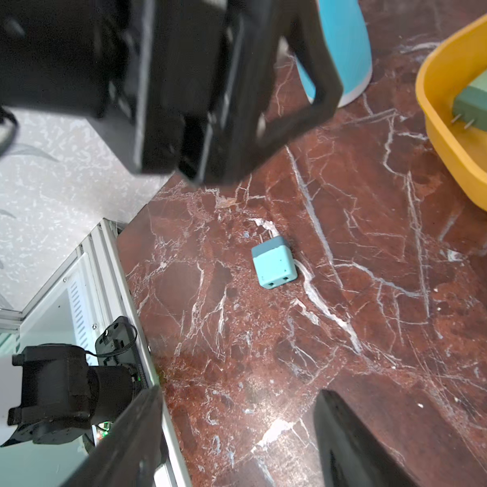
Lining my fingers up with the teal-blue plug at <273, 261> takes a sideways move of 3.9 centimeters right.
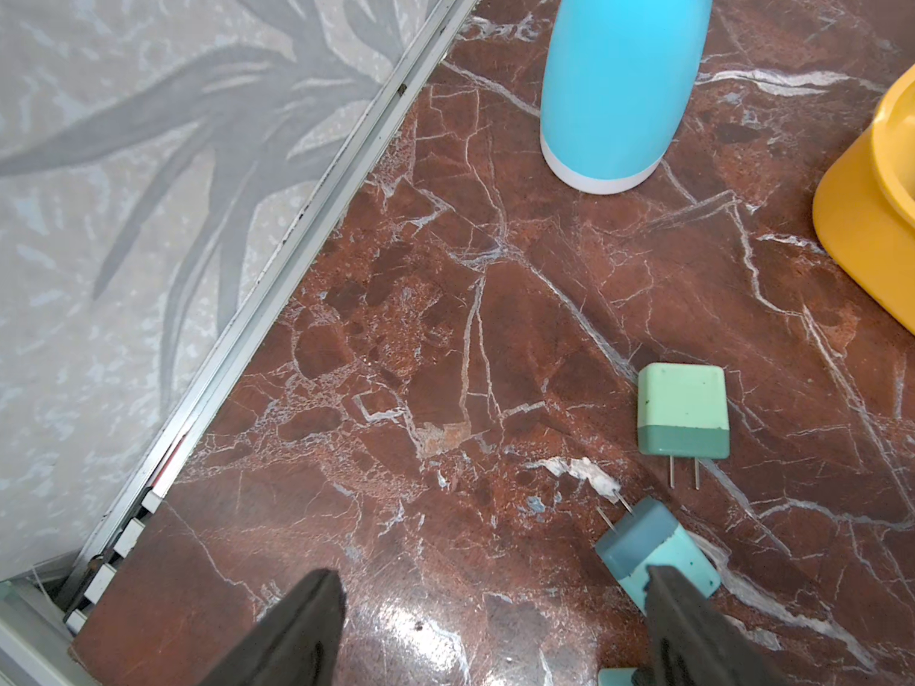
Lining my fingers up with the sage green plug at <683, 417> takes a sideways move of 10.0 centimeters right.
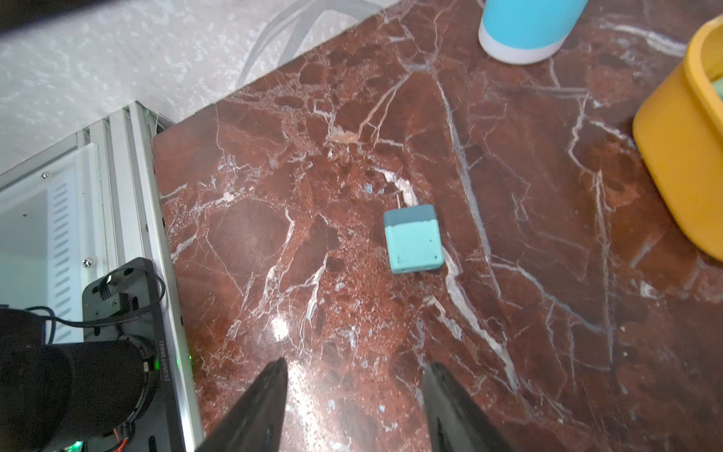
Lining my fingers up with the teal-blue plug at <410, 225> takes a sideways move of 4.3 centimeters right.
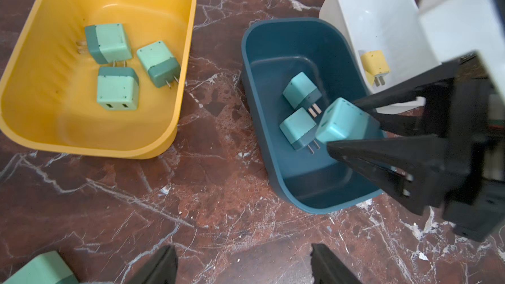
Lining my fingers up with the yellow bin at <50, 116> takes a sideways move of 22.5 centimeters left.
